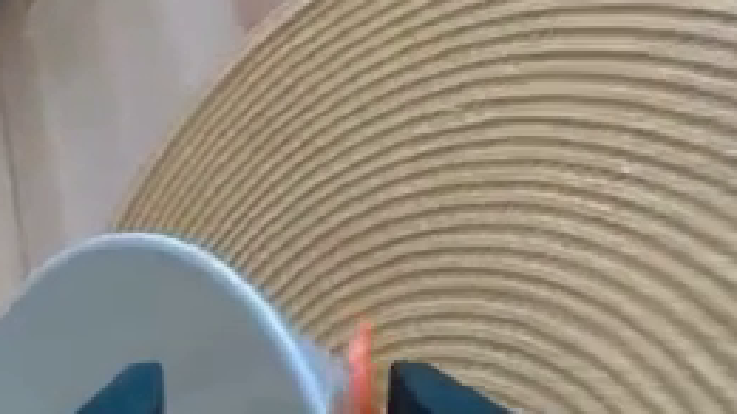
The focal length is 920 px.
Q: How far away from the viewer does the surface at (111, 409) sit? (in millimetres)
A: 86 millimetres
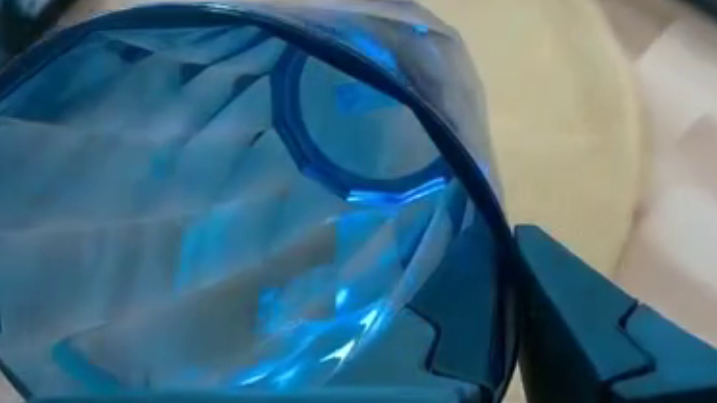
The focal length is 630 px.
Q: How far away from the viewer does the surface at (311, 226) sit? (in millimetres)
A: 163 millimetres
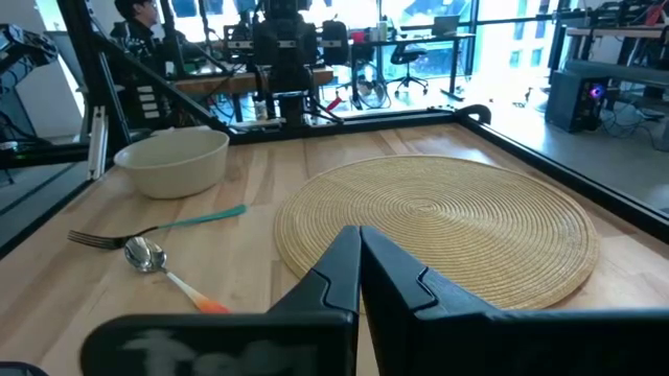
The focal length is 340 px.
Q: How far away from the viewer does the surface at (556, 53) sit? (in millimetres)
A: 3625 millimetres
